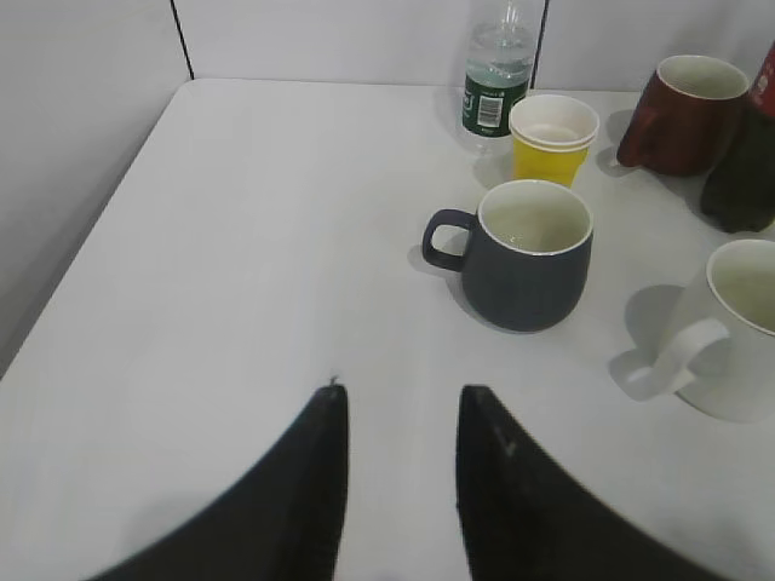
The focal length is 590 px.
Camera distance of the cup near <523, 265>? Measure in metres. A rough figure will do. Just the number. 0.40
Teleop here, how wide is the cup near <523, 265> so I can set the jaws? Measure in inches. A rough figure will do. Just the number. 4
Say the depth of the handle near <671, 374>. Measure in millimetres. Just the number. 374
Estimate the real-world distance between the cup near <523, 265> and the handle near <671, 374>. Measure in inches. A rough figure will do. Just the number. 4
